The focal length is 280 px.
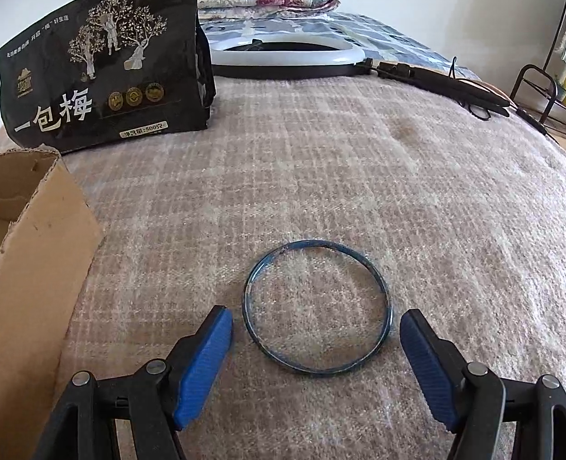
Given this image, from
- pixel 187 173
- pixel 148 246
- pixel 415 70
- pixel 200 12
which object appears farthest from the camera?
pixel 200 12

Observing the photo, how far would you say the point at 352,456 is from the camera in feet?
0.26

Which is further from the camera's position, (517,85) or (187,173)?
(517,85)

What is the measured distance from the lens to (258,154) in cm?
19.7

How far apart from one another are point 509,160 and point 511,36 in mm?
1959

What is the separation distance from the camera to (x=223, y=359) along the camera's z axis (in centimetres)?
10.0

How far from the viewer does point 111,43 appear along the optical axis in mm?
155

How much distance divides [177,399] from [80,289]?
10.4cm

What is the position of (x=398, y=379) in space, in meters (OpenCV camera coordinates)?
(0.048, 0.064, 0.100)

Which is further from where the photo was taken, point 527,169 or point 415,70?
point 415,70

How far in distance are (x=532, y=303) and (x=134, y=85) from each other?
1.073ft

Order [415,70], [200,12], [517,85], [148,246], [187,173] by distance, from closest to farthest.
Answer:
[148,246] < [187,173] < [415,70] < [200,12] < [517,85]

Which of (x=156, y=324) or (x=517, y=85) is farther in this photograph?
(x=517, y=85)

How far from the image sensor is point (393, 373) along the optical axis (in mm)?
102

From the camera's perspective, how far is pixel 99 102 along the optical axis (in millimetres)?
186

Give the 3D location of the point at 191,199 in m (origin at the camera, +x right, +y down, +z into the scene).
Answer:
(-0.057, -0.019, 0.167)

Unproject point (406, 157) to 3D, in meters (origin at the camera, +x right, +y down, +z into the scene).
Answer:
(0.096, -0.058, 0.200)

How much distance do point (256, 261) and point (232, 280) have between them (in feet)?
0.05

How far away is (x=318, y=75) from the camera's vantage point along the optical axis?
30.1 centimetres

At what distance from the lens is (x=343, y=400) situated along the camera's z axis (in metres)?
0.10

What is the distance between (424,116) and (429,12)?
151.2 centimetres

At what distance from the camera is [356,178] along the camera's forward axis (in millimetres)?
181

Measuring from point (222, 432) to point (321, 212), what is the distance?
125mm
